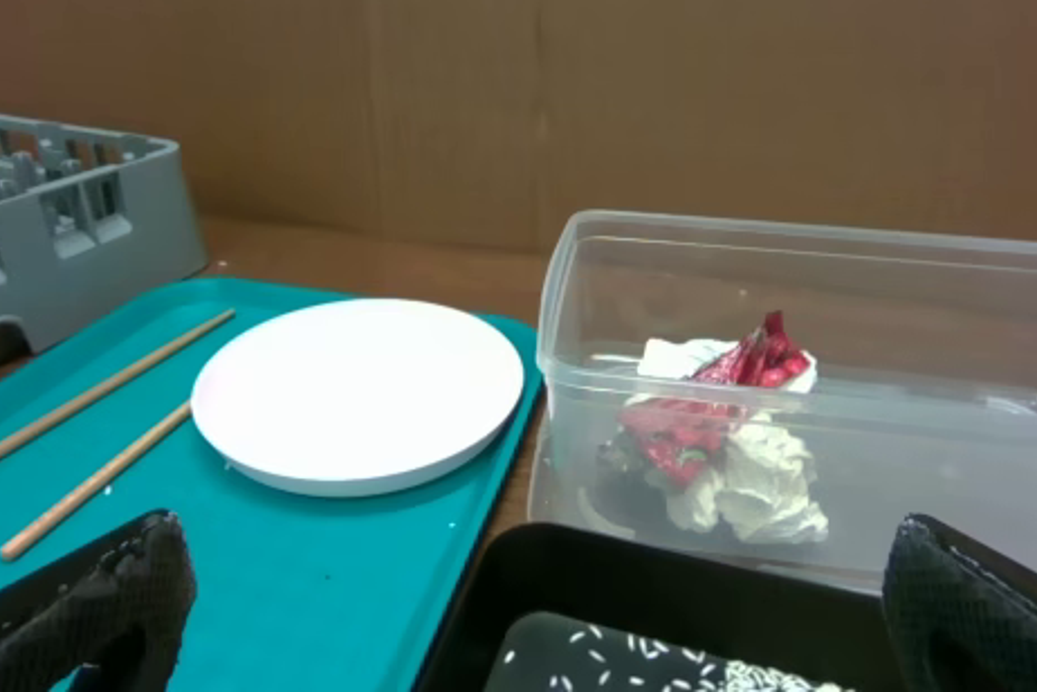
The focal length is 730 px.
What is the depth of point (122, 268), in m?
0.54
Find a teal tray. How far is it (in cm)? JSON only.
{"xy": [328, 571], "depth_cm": 31.8}
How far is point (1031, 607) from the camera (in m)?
0.07
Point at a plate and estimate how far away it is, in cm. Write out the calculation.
Position in the image: (358, 392)
Opposite edges: (194, 397), (519, 397)
Size in pixels = 519 - 194 = 325 px
Real size ≈ 17.8 cm
Depth = focal length · real size / size in pixels = 730 · 17.8 / 325 = 40.0 cm
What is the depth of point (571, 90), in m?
0.58
